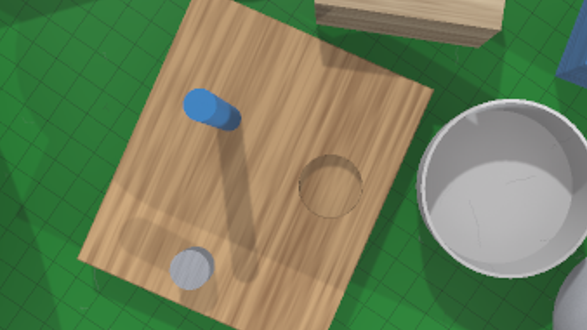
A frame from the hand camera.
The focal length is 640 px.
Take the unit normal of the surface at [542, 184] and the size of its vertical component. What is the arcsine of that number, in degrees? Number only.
90
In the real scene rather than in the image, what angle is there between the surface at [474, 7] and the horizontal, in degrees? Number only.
0
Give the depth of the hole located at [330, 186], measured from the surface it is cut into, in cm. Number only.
0.4
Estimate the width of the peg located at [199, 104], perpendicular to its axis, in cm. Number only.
0.9
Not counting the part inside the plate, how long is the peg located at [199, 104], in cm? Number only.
5.0
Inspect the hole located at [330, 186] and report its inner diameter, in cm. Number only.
2.2
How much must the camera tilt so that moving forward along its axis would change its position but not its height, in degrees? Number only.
87
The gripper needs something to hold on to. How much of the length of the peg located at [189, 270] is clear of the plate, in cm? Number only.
1.0
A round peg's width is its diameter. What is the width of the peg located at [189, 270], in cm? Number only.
1.3
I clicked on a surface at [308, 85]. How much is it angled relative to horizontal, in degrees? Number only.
0
